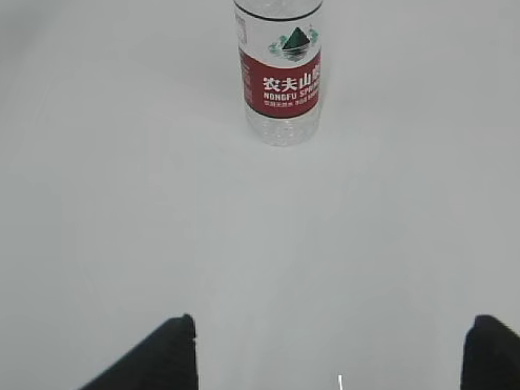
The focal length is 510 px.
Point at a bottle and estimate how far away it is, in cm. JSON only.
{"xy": [279, 28], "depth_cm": 35.4}
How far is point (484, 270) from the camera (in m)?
0.391
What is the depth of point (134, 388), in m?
0.083
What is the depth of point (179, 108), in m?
0.465
